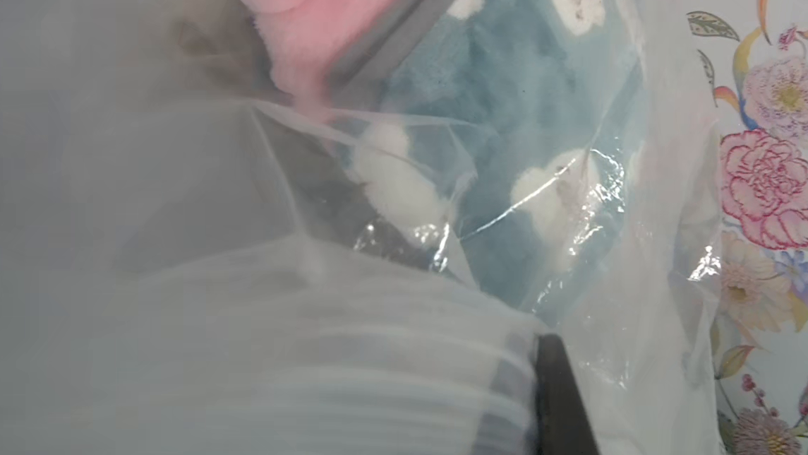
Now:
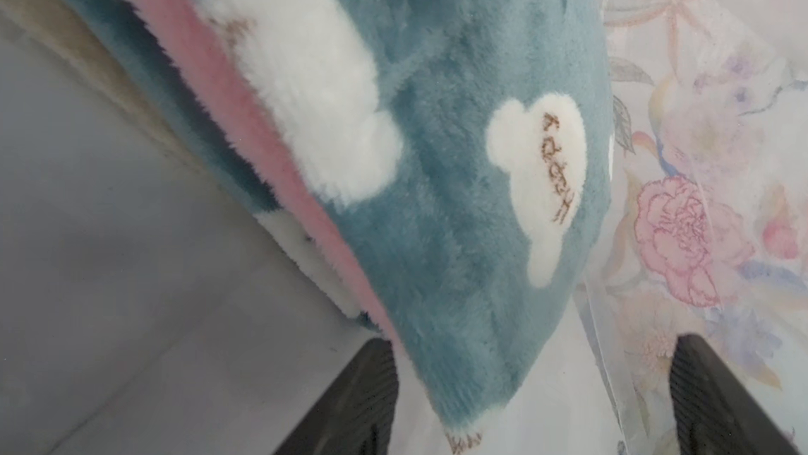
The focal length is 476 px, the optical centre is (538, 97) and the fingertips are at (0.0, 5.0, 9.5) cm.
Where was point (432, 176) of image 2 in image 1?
[476, 224]
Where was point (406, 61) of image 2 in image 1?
[451, 173]
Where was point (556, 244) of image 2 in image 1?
[572, 247]
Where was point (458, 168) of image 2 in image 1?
[492, 217]
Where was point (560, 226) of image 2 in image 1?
[575, 235]
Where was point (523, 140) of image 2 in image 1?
[541, 189]
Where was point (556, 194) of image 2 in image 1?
[570, 216]
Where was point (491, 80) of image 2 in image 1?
[512, 162]
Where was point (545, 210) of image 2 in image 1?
[561, 228]
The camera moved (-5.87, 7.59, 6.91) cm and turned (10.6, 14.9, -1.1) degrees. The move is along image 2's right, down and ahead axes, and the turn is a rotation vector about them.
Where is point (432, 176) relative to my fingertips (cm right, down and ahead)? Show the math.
Match in image 1: (476, 224)
Lens distortion: small
Without the rotation = (476, 224) rotated by (-10.6, -14.9, 1.1) degrees = (328, 336)
Parallax in y = 336 - 176 = 160 px
Pixels from centre = 336 - 97 = 239 px
Depth = (focal length * move down - pixels from centre * move ahead) / parallax = (476 * 7.59 - 239 * 6.91) / 160 = (3612.84 - 1651.49) / 160 = 1961.35 / 160 = 12.3 cm
Right of the camera = (x - centre x) * depth / focal length = (432 - 538) * 12.3 / 476 = -2.7 cm
Down from the camera = (y - centre y) * depth / focal length = (176 - 97) * 12.3 / 476 = 2.0 cm
Offset = (right, down, depth) - fingertips = (-2.7, 2.0, 12.3) - (0.0, 5.0, 9.5) = (-2.7, -3.0, 2.8) cm
Would closing now pinch that exact spot? no
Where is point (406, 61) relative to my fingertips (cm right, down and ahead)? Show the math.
Match in image 1: (451, 173)
Lens distortion: small
Without the rotation = (451, 173) rotated by (-10.6, -14.9, 1.1) degrees = (302, 276)
Parallax in y = 276 - 61 = 215 px
Pixels from centre = 276 - 97 = 179 px
Depth = (focal length * move down - pixels from centre * move ahead) / parallax = (476 * 7.59 - 179 * 6.91) / 215 = (3612.84 - 1236.89) / 215 = 2375.95 / 215 = 11.1 cm
Right of the camera = (x - centre x) * depth / focal length = (406 - 538) * 11.1 / 476 = -3.1 cm
Down from the camera = (y - centre y) * depth / focal length = (61 - 97) * 11.1 / 476 = -0.8 cm
Offset = (right, down, depth) - fingertips = (-3.1, -0.8, 11.1) - (0.0, 5.0, 9.5) = (-3.1, -5.8, 1.6) cm
Would closing now pinch that exact spot? no
